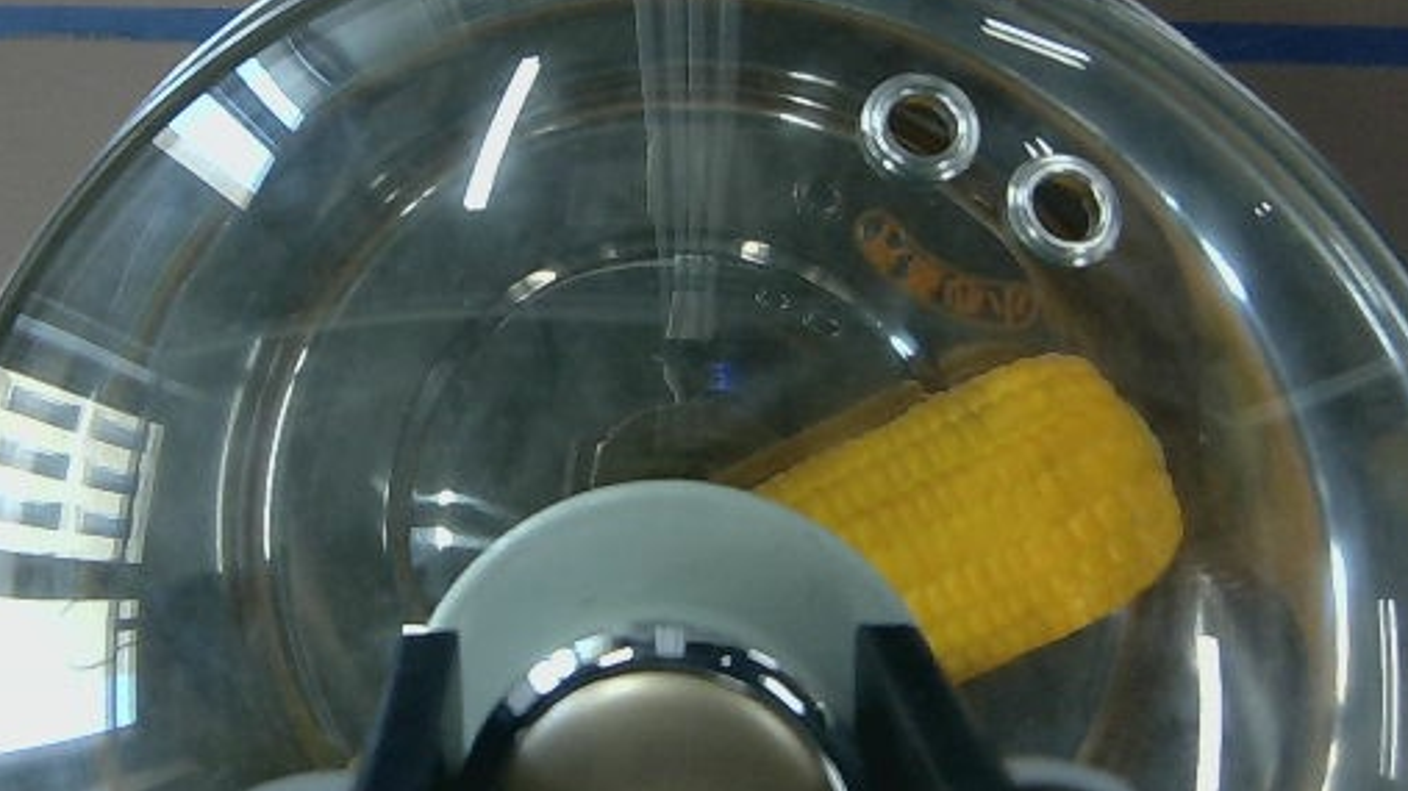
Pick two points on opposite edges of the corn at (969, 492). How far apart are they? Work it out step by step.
True size ≈ 4.8 cm
Opposite edges: (927, 400), (1040, 648)
Size in pixels = √((1040 − 927)² + (648 − 400)²) = 273 px
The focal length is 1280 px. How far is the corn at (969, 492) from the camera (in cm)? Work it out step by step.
Depth = focal length × true size ÷ size in pixels = 1280 × 4.8 ÷ 273 = 22.5 cm
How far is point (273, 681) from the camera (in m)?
0.270
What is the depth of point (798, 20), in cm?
23.4
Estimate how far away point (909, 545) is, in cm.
23.1
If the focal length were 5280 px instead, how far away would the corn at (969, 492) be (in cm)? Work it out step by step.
Depth = focal length × true size ÷ size in pixels = 5280 × 4.8 ÷ 273 = 92.8 cm
